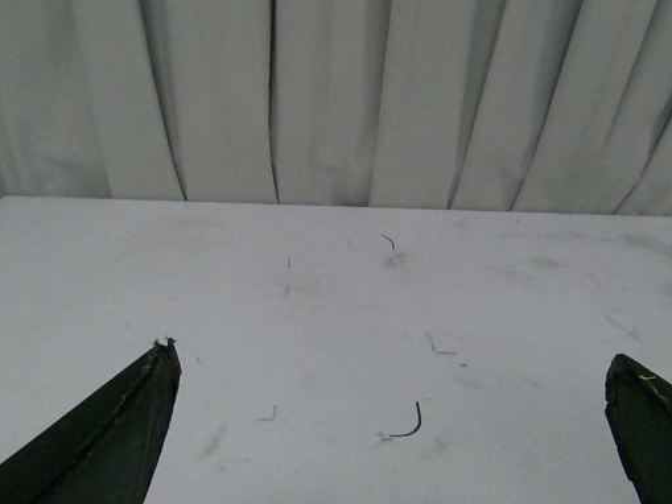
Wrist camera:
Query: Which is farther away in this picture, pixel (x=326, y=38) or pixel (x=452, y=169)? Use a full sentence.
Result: Between pixel (x=326, y=38) and pixel (x=452, y=169), the object deeper in the scene is pixel (x=452, y=169).
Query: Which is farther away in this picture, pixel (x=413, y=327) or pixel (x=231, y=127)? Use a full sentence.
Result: Between pixel (x=413, y=327) and pixel (x=231, y=127), the object deeper in the scene is pixel (x=231, y=127).
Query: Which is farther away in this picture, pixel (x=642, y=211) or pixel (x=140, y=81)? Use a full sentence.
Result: Between pixel (x=642, y=211) and pixel (x=140, y=81), the object deeper in the scene is pixel (x=642, y=211).
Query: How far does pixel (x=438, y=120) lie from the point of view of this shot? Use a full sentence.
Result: Pixel (x=438, y=120) appears at a camera distance of 616mm.
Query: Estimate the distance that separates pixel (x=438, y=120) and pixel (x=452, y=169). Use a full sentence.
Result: In the real scene, pixel (x=438, y=120) and pixel (x=452, y=169) are separated by 72mm, point to point.
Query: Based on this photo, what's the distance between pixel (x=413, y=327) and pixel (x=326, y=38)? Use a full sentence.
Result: The segment joining pixel (x=413, y=327) and pixel (x=326, y=38) has a length of 323mm.
